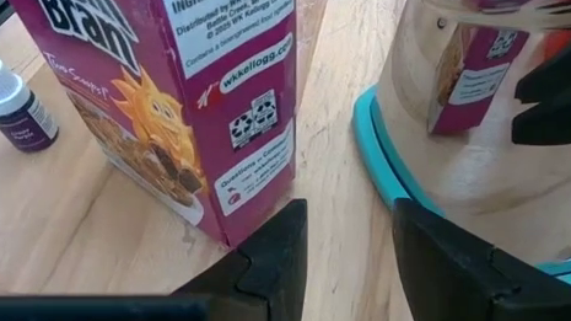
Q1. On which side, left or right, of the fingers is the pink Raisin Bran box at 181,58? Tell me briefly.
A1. Left for the pink Raisin Bran box at 181,58.

